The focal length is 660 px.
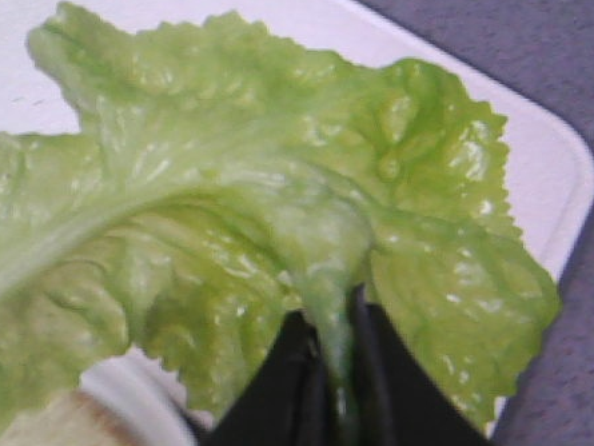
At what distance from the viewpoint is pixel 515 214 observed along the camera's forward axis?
0.313 m

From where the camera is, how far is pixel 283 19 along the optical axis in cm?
35.1

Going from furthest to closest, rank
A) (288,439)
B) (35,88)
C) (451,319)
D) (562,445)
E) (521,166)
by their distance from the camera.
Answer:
(521,166) > (35,88) > (562,445) > (451,319) > (288,439)

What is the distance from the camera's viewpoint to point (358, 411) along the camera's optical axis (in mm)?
92

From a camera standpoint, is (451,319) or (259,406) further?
(451,319)

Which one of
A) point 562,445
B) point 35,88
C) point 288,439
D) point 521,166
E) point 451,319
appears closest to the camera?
point 288,439

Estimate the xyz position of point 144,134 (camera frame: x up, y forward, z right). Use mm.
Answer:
(18, 133, -31)

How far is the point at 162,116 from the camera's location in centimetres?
13.5

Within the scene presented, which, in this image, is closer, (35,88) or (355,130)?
(355,130)

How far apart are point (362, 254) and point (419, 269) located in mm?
17

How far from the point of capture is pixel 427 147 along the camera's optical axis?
0.149 meters

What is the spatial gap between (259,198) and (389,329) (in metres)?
0.038

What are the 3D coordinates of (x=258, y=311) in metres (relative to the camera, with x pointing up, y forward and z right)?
(-0.018, 0.135, -0.008)

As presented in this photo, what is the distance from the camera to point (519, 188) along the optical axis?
320 millimetres

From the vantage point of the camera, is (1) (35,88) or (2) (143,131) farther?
(1) (35,88)

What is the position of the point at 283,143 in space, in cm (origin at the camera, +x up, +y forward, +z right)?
(1.6, 13.5, -0.3)

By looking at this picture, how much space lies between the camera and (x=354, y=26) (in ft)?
1.172

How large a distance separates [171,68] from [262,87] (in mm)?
20

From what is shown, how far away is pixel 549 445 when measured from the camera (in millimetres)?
268

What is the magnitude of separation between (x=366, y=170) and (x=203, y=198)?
0.034 metres

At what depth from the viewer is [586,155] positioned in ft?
1.107

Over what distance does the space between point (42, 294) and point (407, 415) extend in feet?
0.267

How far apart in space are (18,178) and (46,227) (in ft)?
0.039
